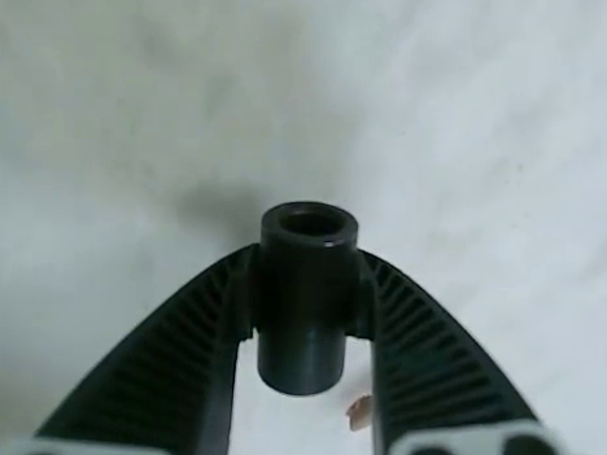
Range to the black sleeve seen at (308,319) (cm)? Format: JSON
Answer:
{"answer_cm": 12.0}
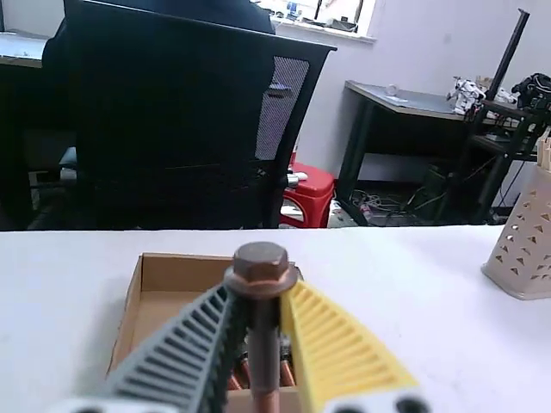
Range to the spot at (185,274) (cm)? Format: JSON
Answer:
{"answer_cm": 39.4}
